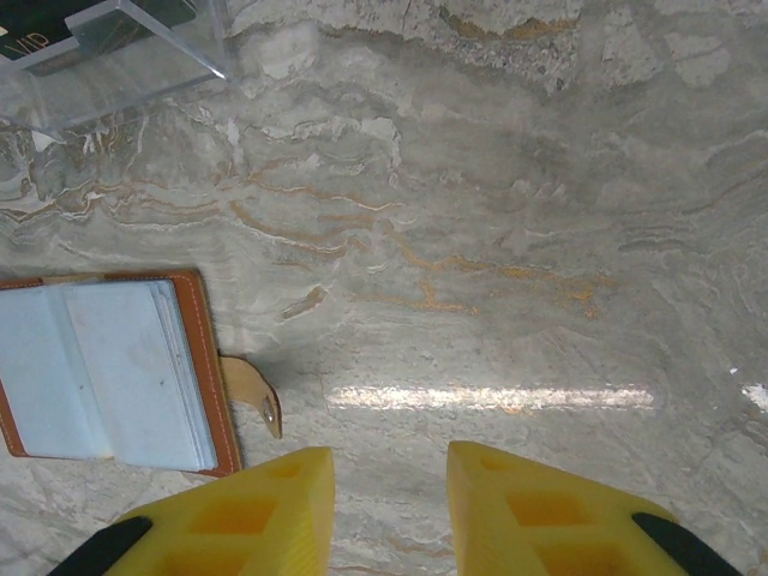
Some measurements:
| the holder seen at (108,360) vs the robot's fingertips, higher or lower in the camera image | Higher. |
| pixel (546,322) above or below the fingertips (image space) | Above. |
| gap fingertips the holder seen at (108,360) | 0.187 meters. |
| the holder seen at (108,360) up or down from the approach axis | Down. |
